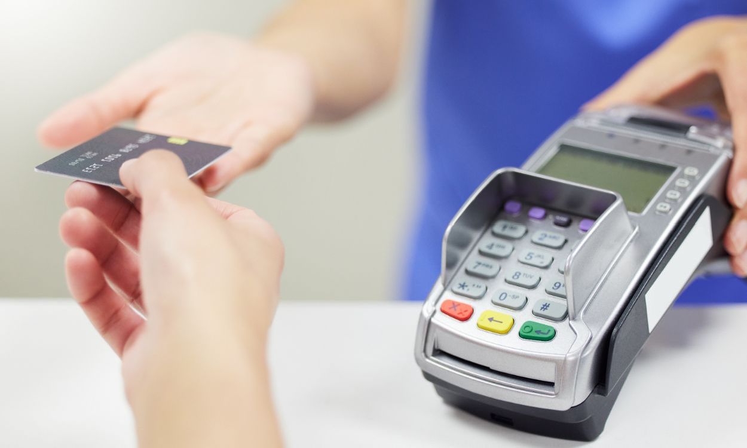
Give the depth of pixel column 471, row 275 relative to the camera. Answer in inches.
Its depth is about 24.0 in.
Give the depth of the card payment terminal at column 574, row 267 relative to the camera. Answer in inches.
Its depth is about 22.3 in.
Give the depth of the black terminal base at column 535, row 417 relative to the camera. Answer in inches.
Its depth is about 22.9 in.
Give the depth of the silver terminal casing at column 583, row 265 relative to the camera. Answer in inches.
Its depth is about 22.5 in.
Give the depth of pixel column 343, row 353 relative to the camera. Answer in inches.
Its depth is about 26.0 in.
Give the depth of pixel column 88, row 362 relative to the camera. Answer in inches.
Its depth is about 25.8 in.
